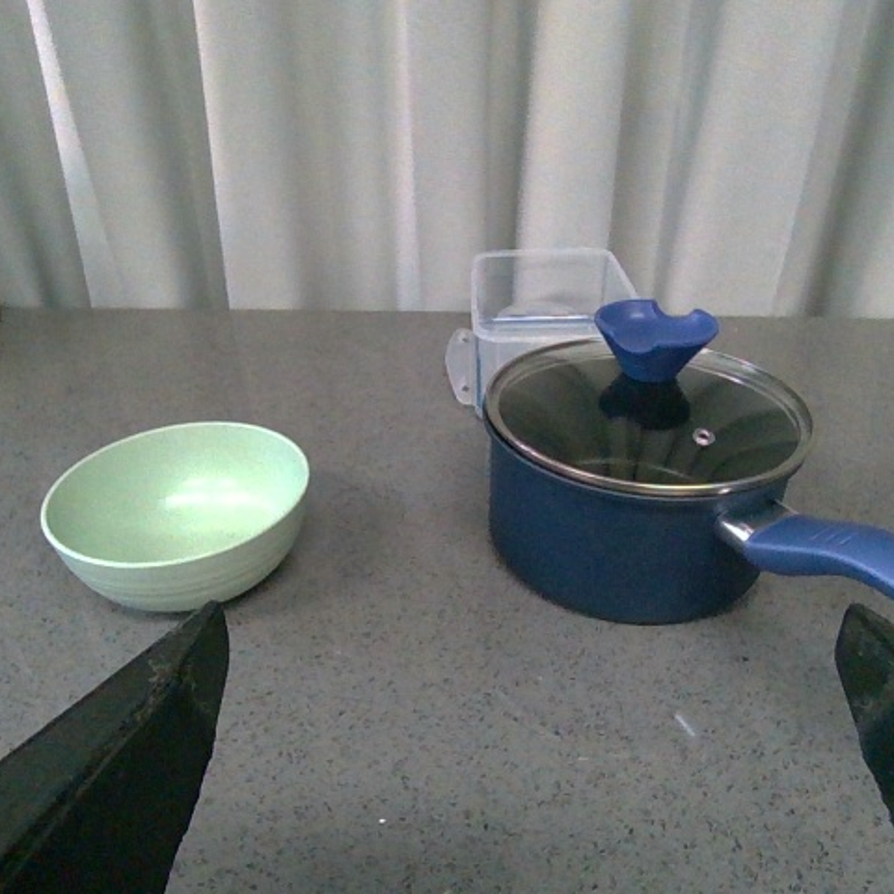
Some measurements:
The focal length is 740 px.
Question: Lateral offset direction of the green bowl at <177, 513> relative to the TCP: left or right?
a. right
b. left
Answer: b

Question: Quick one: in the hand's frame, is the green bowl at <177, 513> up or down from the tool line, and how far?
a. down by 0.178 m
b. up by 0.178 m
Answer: a

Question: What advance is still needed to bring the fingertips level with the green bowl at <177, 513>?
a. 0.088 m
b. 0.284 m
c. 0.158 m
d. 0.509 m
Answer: b

